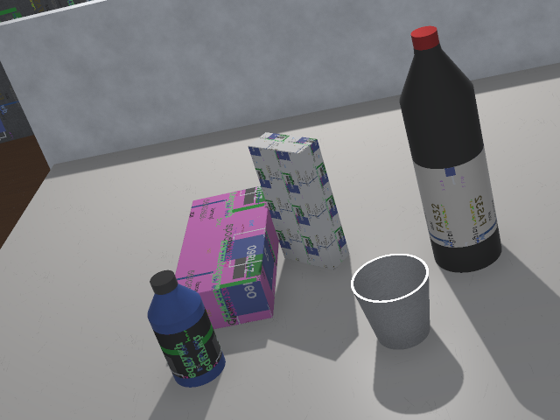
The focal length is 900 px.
- camera depth of pixel 407,106: 104 cm
- camera depth of the box at 231,257: 120 cm
- camera depth of the bottle at 184,332: 105 cm
- camera depth of the cup at 398,314: 101 cm
- camera depth of pixel 489,241: 112 cm
